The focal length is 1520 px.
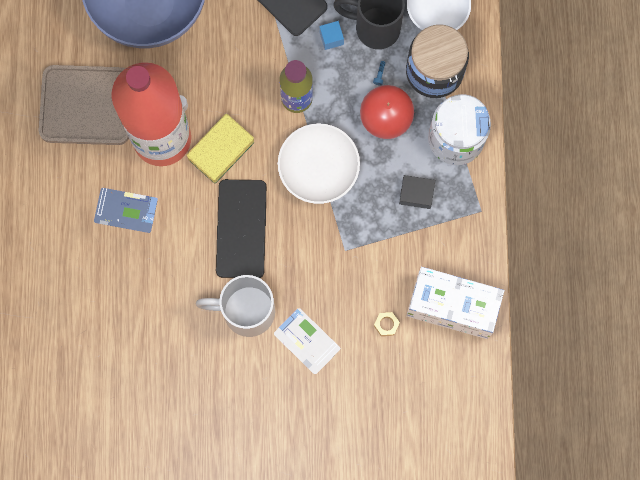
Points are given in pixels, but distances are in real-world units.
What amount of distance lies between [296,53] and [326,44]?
52 millimetres

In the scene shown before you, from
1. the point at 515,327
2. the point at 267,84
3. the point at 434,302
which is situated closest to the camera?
the point at 434,302

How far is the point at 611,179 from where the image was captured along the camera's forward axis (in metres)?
3.156

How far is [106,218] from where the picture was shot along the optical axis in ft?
7.358

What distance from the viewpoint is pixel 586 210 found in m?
3.144

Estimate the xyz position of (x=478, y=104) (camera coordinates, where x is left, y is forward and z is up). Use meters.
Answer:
(-0.225, 2.166, 0.192)

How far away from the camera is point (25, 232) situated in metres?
2.239

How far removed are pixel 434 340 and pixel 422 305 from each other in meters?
0.090

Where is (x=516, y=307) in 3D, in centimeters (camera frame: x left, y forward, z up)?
(-40.0, 310.7, -13.8)

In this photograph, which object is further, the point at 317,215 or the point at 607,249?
the point at 607,249

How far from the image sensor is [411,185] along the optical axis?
2.226 meters

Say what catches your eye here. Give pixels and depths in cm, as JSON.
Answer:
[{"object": "bottle", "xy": [152, 113], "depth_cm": 201.4}, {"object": "phone", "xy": [241, 228], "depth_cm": 223.3}]

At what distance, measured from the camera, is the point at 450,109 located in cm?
216.4

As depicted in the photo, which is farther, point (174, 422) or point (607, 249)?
point (607, 249)

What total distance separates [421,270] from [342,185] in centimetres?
18.6

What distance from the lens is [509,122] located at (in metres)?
3.178

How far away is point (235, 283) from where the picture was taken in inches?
84.87

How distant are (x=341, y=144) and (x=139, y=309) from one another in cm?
38.2
